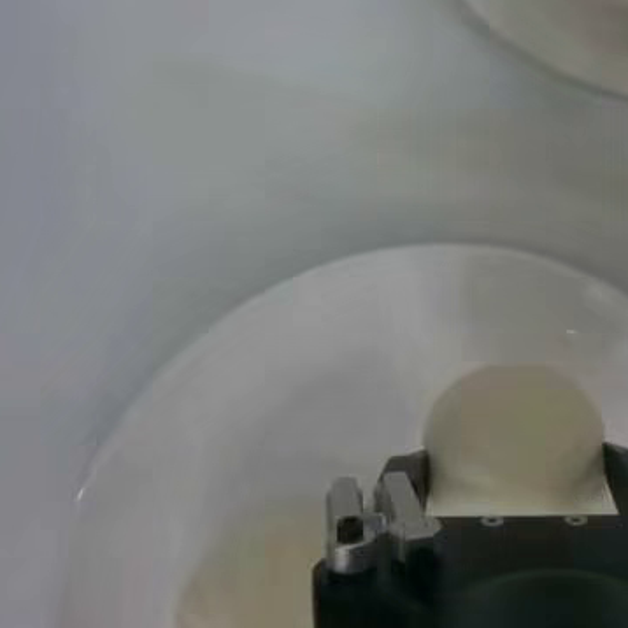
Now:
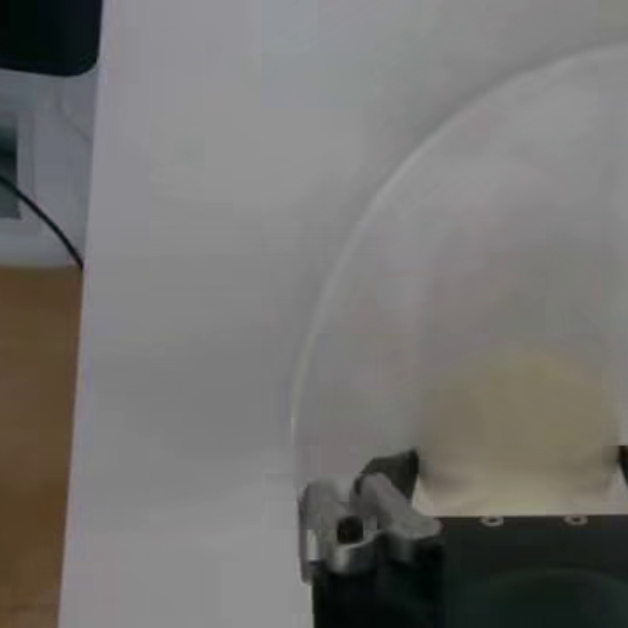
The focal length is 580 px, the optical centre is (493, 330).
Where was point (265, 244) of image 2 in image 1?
[62, 399]
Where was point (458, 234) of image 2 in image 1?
[248, 400]
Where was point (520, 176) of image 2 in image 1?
[310, 350]
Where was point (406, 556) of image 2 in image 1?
on the gripper
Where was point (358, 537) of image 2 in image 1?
on the gripper
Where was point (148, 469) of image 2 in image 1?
out of view
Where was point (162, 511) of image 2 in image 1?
out of view
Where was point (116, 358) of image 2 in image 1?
out of view
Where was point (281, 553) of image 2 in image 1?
out of view
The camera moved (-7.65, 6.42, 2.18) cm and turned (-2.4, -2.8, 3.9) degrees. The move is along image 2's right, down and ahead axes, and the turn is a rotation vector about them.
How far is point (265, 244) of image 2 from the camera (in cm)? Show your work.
In image 1: (62, 399)
Lens distortion: too large to triangulate
Estimated depth ≈ 22.8 cm
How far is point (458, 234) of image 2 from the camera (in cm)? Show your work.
In image 1: (248, 400)
Lens distortion: small
With the camera's turn undone = (248, 400) rotated by (2.4, 2.8, -3.9) degrees = (286, 390)
Disparity in x = 286 − 458 = -172 px
Pixels from centre = 286 − 493 = -207 px
Depth = (focal length × move right − pixels from centre × move ahead) / disparity = (580 × (-7.65) − (-207) × 2.18) / (-172) = (-4437 − (-451.26)) / (-172) = -3985.74 / (-172) = 23.2 cm
